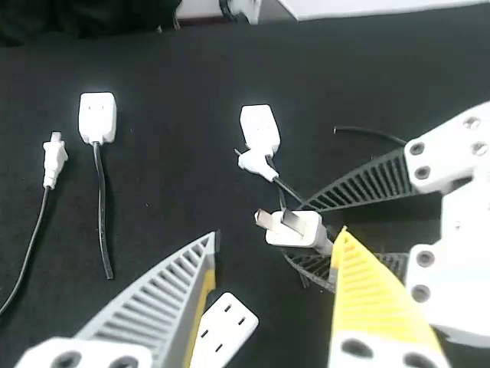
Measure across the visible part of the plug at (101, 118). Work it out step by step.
Actual span ≈ 3.2 cm
Opposite edges: (79, 118), (115, 118)
Apparent span = 115 − 79 = 36 px
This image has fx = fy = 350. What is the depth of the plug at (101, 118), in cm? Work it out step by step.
Distance = focal length × actual span / apparent span = 350 × 3.2 / 36 = 31.1 cm
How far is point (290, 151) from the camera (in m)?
0.35
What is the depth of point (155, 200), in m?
0.29
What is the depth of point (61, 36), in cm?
44.9
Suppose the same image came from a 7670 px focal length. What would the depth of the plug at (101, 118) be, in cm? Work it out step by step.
Distance = focal length × actual span / apparent span = 7670 × 3.2 / 36 = 681.8 cm
